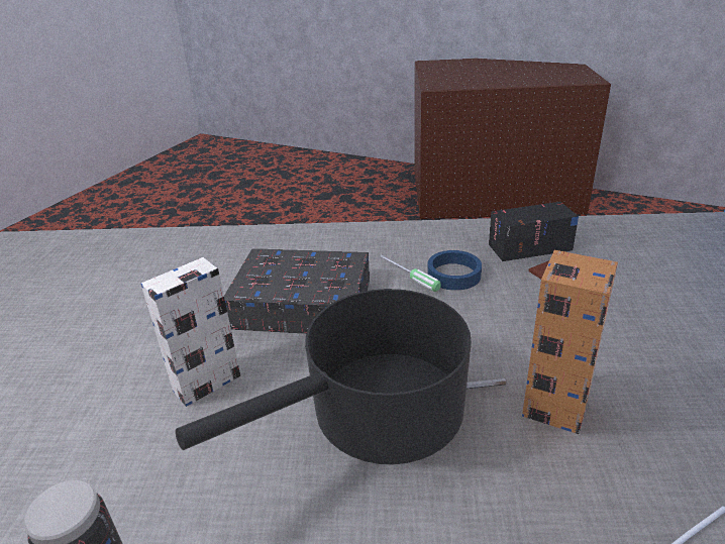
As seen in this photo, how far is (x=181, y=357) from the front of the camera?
732 millimetres

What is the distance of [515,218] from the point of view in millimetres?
1024

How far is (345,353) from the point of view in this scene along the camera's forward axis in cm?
81.0

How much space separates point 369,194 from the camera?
297.0cm

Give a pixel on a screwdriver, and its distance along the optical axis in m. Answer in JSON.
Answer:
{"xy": [419, 277], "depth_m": 0.978}

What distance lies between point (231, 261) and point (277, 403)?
0.530 m

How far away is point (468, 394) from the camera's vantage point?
2.517ft

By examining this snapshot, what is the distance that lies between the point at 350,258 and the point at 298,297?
0.132m

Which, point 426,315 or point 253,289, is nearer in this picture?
point 426,315

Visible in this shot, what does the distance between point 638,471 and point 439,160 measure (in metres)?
2.027

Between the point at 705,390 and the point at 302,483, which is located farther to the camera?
the point at 705,390

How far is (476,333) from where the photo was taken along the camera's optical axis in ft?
2.862

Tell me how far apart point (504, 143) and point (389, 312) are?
1900mm

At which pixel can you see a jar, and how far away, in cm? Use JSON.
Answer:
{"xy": [73, 526], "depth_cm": 49.7}

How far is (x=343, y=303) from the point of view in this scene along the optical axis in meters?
0.768

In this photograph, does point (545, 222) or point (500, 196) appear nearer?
point (545, 222)

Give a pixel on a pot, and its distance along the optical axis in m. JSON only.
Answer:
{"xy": [374, 360], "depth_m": 0.825}

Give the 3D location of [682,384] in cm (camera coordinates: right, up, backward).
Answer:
(42.3, -14.8, -76.6)

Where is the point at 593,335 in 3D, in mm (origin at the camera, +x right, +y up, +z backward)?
(249, -69, -623)

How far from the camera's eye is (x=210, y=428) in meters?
0.556
